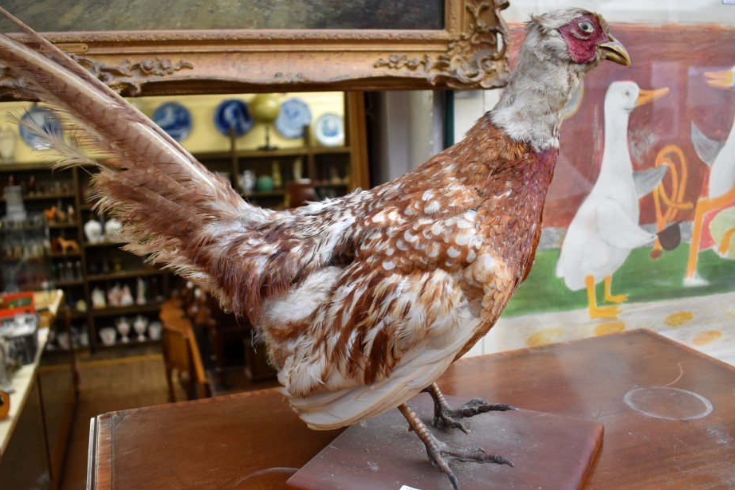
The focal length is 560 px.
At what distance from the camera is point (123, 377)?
388cm

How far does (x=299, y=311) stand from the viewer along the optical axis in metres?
0.93

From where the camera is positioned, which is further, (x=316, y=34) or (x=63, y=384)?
(x=63, y=384)

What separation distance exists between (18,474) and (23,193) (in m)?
2.71

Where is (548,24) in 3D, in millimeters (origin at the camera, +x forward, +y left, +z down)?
(901, -282, -346)

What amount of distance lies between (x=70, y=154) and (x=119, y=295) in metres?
3.72

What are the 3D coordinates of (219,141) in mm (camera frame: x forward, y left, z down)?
(4191, 1113, -777)

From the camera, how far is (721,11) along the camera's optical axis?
1.71 meters

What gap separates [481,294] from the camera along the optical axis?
0.85 meters

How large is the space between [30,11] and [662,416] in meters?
1.51

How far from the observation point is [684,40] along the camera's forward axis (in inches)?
66.2

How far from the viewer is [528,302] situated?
5.58 feet

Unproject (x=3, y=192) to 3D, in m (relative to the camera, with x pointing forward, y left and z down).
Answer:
(3.83, 2.54, -0.37)

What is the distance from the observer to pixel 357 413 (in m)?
0.89

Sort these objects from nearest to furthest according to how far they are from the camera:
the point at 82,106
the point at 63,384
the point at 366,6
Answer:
the point at 82,106, the point at 366,6, the point at 63,384

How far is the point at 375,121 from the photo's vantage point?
172 centimetres

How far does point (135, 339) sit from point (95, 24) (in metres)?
3.66

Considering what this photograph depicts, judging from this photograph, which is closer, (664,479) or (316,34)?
(664,479)

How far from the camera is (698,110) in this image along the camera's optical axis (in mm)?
1759

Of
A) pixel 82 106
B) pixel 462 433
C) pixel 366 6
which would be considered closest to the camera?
pixel 82 106

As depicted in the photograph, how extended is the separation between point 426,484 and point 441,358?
0.22 metres

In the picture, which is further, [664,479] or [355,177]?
[355,177]

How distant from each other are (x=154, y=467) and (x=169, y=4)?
3.07 ft
